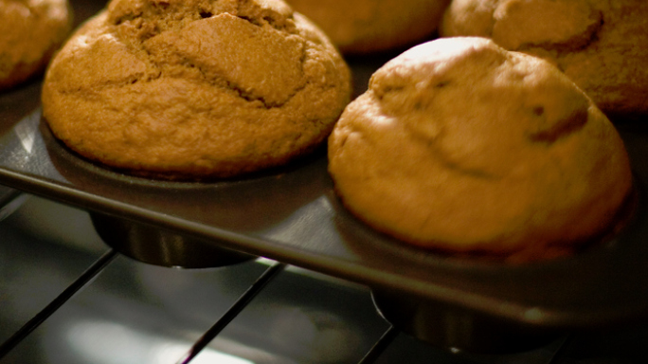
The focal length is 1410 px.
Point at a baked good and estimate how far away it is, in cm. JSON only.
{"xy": [196, 82], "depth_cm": 35.9}
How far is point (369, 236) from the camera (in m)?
0.339
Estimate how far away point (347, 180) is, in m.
0.347
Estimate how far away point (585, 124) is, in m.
0.340
